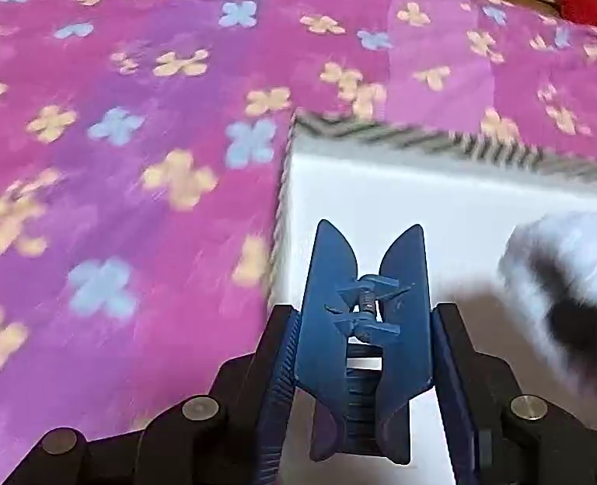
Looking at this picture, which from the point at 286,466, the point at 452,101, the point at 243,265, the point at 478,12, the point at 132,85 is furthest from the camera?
the point at 478,12

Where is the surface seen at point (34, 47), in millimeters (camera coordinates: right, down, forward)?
(-247, -167, 361)

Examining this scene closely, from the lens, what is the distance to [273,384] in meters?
0.093

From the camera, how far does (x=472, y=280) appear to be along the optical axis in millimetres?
273

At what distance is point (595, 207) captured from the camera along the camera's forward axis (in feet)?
1.076

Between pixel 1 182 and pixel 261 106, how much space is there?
198 mm

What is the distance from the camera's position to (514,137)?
1.230 ft

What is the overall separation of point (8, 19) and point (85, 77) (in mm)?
155

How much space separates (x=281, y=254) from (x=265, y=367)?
158 millimetres

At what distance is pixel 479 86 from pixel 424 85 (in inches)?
2.35

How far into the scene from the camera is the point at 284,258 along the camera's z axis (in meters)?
0.257

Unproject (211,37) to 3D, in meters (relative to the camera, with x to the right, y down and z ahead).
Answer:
(-0.083, -0.182, 0.400)

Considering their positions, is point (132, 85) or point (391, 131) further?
point (132, 85)

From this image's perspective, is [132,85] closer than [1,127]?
No

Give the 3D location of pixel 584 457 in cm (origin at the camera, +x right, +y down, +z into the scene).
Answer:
(4.3, 3.6, 6.0)

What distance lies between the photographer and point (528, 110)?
1.325ft

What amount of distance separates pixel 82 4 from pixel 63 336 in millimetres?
362

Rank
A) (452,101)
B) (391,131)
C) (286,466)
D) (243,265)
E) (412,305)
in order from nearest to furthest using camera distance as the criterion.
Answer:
(412,305) < (286,466) < (243,265) < (391,131) < (452,101)

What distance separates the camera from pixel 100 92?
13.19 inches

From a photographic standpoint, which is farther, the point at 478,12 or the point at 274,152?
the point at 478,12

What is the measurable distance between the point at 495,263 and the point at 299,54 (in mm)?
249

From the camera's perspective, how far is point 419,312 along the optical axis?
0.117m

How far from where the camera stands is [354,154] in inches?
12.30
